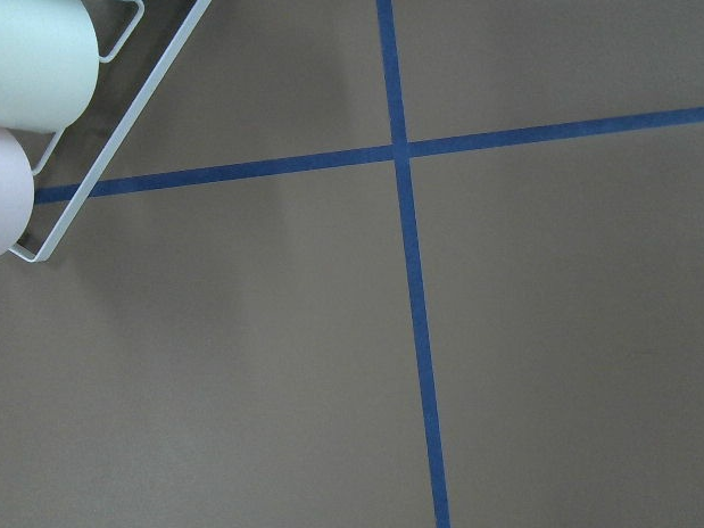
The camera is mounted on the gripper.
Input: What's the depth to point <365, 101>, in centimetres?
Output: I'd say 34.9 centimetres.
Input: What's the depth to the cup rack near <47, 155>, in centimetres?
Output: I'd say 34.3 centimetres.
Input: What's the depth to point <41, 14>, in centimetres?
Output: I'd say 23.5 centimetres.
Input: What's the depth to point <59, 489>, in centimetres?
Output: I'd say 36.8 centimetres.
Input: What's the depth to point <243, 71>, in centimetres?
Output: I'd say 34.8 centimetres.
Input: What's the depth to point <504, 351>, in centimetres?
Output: I'd say 35.9 centimetres.
